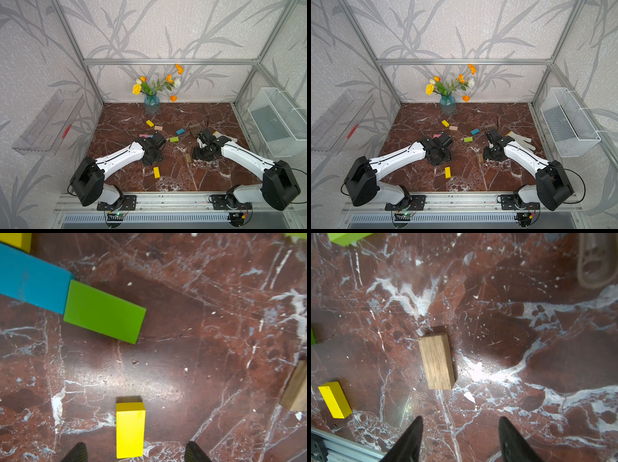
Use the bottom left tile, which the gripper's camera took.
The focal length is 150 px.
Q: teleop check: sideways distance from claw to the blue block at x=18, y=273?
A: left 8.2 cm
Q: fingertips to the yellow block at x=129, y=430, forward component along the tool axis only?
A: 5.2 cm
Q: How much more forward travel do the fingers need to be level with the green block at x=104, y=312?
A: 6.3 cm
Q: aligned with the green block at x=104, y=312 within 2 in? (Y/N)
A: N
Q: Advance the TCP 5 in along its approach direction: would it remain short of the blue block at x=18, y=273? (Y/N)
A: N
